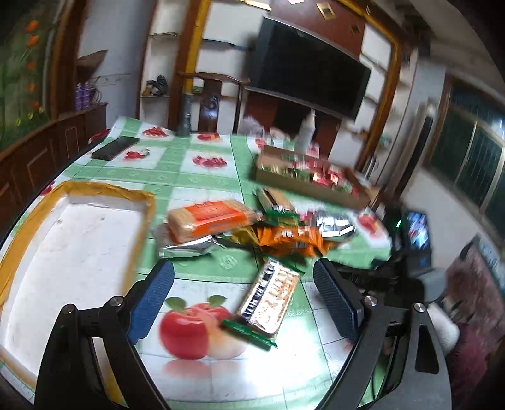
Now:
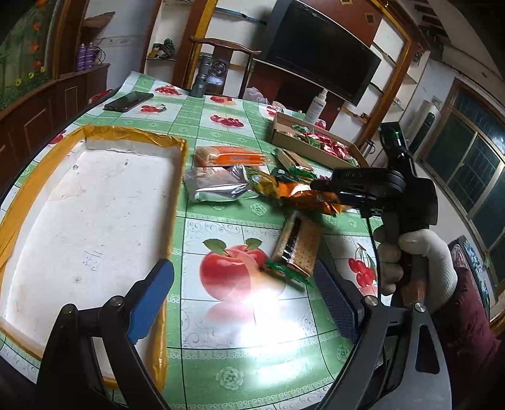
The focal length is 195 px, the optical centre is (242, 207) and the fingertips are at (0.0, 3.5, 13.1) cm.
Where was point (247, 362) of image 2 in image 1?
out of view
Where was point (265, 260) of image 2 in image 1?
[225, 319]
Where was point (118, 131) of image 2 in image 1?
[94, 187]
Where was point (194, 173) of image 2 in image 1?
[160, 229]
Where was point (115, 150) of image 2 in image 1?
[93, 204]
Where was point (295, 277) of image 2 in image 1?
[257, 336]
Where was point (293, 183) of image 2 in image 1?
[272, 227]
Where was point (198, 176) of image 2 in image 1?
[162, 233]
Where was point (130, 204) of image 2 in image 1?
[102, 261]
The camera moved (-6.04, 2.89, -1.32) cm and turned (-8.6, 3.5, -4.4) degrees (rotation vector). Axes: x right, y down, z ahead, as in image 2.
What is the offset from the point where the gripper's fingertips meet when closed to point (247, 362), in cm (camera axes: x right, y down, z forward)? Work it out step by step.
Match in image 1: out of view, so can't triangulate
Depth: about 12.7 cm
Right of the camera: about 0.4 cm
Down from the camera: about 13.3 cm
Offset = (right, down, depth) - fingertips = (0.4, 13.3, 12.7) - (0.0, 3.5, 13.1) = (0.4, 9.8, -0.4) cm
Would the fingertips close on that exact spot? no
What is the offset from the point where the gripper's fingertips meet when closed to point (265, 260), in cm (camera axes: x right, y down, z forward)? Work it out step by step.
Match in image 1: (225, 319)
Lens distortion: large, but it mostly cancels out here
Corrected for the turn = (225, 319) rotated by (8.6, -3.5, 4.4) degrees = (208, 282)
Shift in x = 208 - 265 = -57 px
Pixels from centre = 208 - 242 = -34 px
Depth = (focal length * move right - pixels from centre * move ahead) / shift = (195 * (-6.04) - (-34) * (-1.32)) / (-57) = (-1177.8 - 44.88) / (-57) = -1222.68 / (-57) = 21.5 cm
Right of the camera: about 2.6 cm
Down from the camera: about 6.1 cm
Offset = (right, down, depth) - fingertips = (2.6, 6.1, 21.5) - (0.0, 3.5, 13.1) = (2.6, 2.6, 8.4) cm
Would the fingertips close on that exact spot? no
